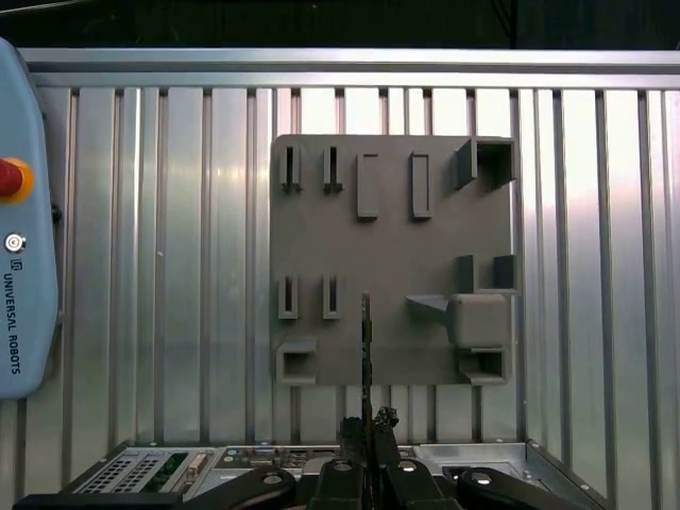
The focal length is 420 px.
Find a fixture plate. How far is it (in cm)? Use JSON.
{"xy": [392, 266], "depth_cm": 36.3}
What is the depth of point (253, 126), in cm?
37.4
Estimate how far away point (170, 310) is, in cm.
36.4
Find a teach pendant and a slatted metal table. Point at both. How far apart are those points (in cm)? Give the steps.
Teach pendant: at (22, 211), depth ≈ 32.8 cm
Slatted metal table: at (159, 266), depth ≈ 36.5 cm
Difference in the image plane ≈ 10.3 cm
Depth difference = 36.5 - 32.8 = 3.7 cm
Distance = √(difference in the image plane² + depth difference²) = √(10.3² + 3.7²) = 10.9 cm
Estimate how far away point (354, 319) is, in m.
0.361
